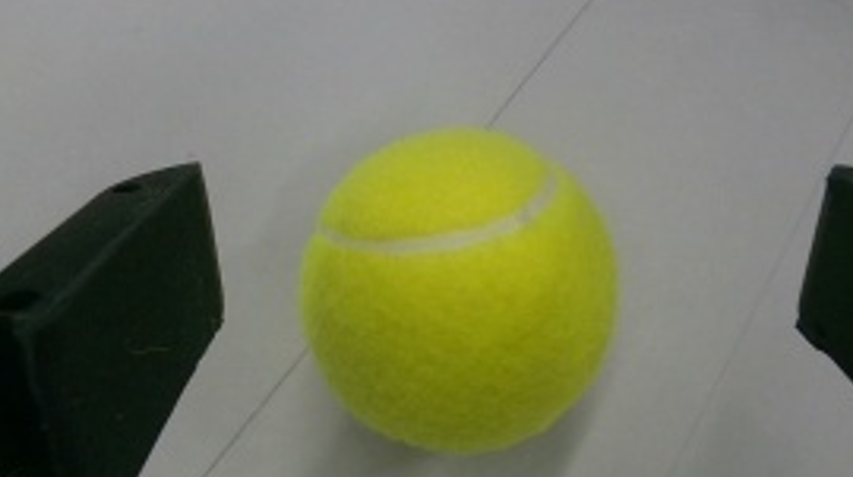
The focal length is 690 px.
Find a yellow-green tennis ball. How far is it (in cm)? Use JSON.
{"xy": [459, 263], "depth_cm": 11.7}
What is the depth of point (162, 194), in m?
0.084
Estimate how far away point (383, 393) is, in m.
0.123
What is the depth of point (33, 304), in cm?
6.6
